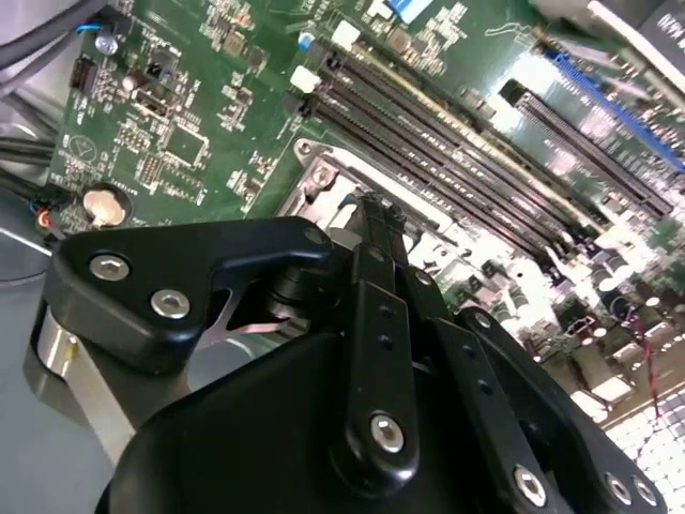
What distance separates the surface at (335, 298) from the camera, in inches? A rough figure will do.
4
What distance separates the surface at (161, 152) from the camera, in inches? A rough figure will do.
8
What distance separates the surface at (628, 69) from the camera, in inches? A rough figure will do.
4
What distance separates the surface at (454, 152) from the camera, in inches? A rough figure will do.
7
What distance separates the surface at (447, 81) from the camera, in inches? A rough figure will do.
7
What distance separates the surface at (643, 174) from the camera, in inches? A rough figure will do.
7
